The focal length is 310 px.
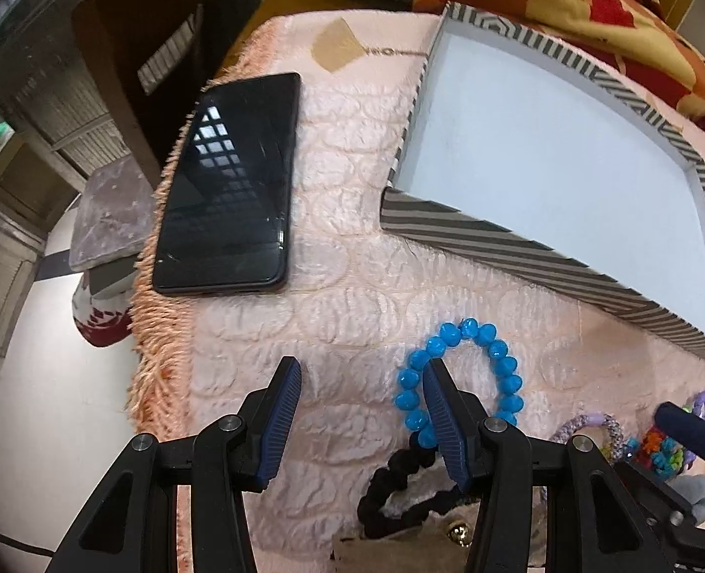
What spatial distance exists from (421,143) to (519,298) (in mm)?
100

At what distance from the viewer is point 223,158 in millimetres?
155

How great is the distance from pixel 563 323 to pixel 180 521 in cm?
22.4

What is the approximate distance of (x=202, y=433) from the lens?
2.77 inches

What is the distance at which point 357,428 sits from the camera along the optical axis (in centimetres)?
12.2

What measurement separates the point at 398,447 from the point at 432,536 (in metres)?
0.045

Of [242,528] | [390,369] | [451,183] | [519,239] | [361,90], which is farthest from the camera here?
[361,90]

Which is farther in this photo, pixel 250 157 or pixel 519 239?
pixel 250 157

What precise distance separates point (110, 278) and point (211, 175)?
530 mm

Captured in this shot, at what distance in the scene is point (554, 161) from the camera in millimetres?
159

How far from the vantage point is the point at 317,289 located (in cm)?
14.0

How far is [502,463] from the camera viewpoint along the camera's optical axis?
2.33 inches

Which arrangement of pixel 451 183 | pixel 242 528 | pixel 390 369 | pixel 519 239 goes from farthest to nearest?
1. pixel 451 183
2. pixel 390 369
3. pixel 519 239
4. pixel 242 528

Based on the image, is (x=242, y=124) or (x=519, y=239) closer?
(x=519, y=239)

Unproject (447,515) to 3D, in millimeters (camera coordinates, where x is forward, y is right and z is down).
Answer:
(109, 44, 107)

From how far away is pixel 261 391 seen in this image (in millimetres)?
96

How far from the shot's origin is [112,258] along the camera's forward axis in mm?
467

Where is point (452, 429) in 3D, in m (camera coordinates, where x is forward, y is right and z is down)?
(0.078, 0.029, 0.041)

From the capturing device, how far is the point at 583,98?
184 mm

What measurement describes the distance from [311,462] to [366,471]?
2.4cm

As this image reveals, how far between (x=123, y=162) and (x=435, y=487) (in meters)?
0.771

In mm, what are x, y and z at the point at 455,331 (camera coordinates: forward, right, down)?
(128, 45, 19)
